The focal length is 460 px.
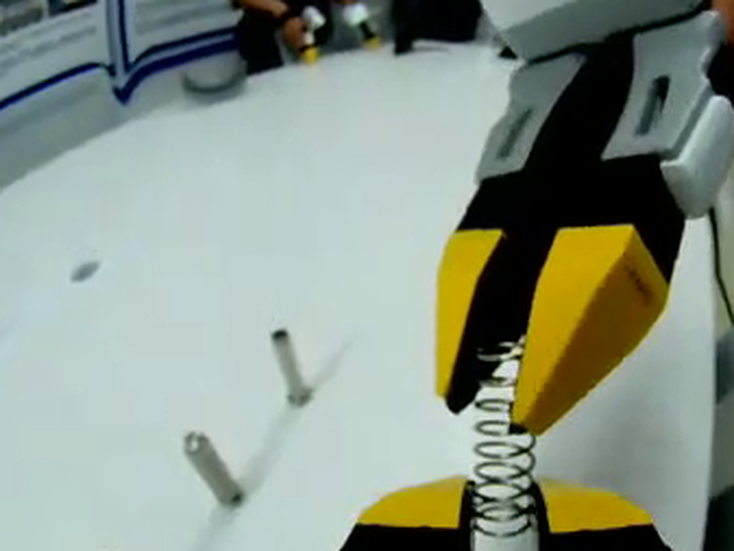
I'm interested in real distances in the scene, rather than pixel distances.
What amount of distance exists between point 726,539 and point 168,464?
14.02 inches

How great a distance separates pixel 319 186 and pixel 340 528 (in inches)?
16.81

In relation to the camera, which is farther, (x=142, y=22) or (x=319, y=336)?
(x=142, y=22)

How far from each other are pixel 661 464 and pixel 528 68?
0.777 feet

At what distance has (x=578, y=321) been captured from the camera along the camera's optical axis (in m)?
0.087

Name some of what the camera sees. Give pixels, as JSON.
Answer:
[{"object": "small steel spring", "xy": [499, 445]}]

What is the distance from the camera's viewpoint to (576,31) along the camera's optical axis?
12.9 centimetres

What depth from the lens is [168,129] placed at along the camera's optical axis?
874 millimetres

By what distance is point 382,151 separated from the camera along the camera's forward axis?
0.655m

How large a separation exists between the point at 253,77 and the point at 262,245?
957 millimetres

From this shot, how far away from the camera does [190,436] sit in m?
0.214

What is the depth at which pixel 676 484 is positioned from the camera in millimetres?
208

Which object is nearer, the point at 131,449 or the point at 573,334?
the point at 573,334

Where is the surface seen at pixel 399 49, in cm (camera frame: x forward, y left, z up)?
(142.5, -7.6, 75.6)

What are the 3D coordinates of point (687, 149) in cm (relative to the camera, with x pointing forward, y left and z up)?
(8.6, -7.3, 3.0)

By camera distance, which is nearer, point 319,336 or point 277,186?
point 319,336

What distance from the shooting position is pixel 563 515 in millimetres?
81

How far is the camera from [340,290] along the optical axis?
1.293 ft
